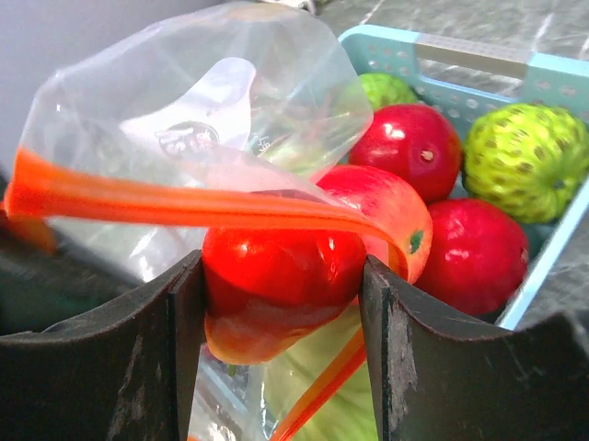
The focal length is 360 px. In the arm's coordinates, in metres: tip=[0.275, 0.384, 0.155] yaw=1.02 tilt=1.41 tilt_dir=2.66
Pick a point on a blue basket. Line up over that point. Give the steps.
Blue basket: pixel (553, 80)
Going straight down, the gripper lands at: (293, 258)
Error right in the picture ≈ 0.139 m
Error up in the picture ≈ 0.121 m
Picture right, in the arm's axes = (cos(yaw), sin(yaw)) = (cos(1.02), sin(1.02)) = (0.523, 0.852)
Picture up, in the arm's axes = (-sin(yaw), cos(yaw)) = (-0.852, 0.523)
Move = error right × picture right + error up × picture up = 0.139 × (0.523, 0.852) + 0.121 × (-0.852, 0.523) = (-0.030, 0.182) m
Goal = tip + move = (0.275, 0.384) + (-0.030, 0.182) = (0.245, 0.566) m
Distance to move = √((-0.030)² + 0.182²) = 0.184 m
Lined up already (within 0.02 m)? 0.184 ≥ 0.02, so no
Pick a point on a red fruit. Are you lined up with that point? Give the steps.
Red fruit: pixel (409, 141)
Going straight down, the gripper lands at: (293, 258)
Error right in the picture ≈ 0.052 m
Error up in the picture ≈ 0.092 m
Picture right, in the arm's axes = (cos(yaw), sin(yaw)) = (cos(1.02), sin(1.02)) = (0.523, 0.852)
Picture up, in the arm's axes = (-sin(yaw), cos(yaw)) = (-0.852, 0.523)
Move = error right × picture right + error up × picture up = 0.052 × (0.523, 0.852) + 0.092 × (-0.852, 0.523) = (-0.051, 0.092) m
Goal = tip + move = (0.275, 0.384) + (-0.051, 0.092) = (0.224, 0.476) m
Distance to move = √((-0.051)² + 0.092²) = 0.105 m
Lined up (within 0.02 m)? 0.105 ≥ 0.02, so no
